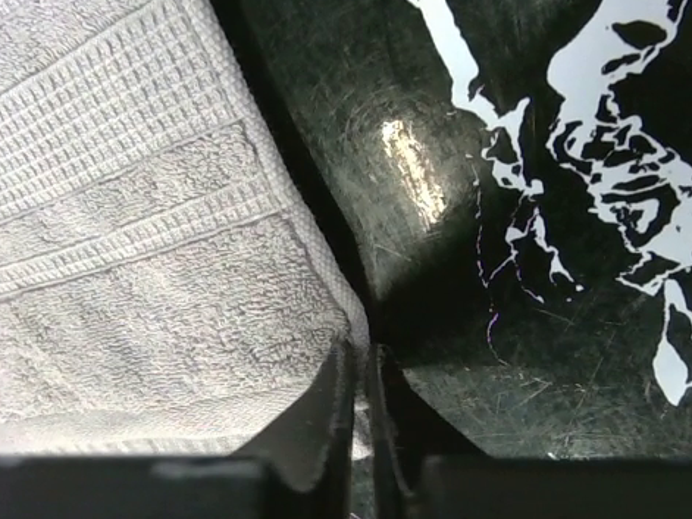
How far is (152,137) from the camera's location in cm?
14.5

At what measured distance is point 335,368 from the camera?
0.125 metres

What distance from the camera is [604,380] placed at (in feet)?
0.415

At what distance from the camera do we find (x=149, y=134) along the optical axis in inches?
5.69

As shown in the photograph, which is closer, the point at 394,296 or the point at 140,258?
the point at 394,296

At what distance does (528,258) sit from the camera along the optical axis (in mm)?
122

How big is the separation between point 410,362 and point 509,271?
0.038 m

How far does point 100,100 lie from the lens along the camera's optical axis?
14.6cm

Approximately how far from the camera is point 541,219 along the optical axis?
117 millimetres

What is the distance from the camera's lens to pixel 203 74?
0.131 metres

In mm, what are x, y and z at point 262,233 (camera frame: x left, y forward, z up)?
(21, 144, 6)

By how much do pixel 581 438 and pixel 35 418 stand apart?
20.4cm

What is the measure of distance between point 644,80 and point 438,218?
4.8 centimetres

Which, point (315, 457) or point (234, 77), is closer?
point (315, 457)

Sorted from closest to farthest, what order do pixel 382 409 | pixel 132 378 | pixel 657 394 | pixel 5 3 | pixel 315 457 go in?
pixel 315 457 → pixel 382 409 → pixel 657 394 → pixel 5 3 → pixel 132 378

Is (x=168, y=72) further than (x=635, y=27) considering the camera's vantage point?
Yes

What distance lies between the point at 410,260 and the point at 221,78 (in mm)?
59

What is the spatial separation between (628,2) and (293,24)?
0.211 ft

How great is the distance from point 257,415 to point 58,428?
0.332 ft

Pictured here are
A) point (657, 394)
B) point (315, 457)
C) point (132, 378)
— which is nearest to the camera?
point (315, 457)

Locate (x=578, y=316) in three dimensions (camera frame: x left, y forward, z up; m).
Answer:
(-0.051, 0.123, -0.012)

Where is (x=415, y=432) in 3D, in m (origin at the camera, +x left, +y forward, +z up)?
(-0.011, 0.088, -0.027)

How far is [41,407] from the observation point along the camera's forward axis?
0.224 m
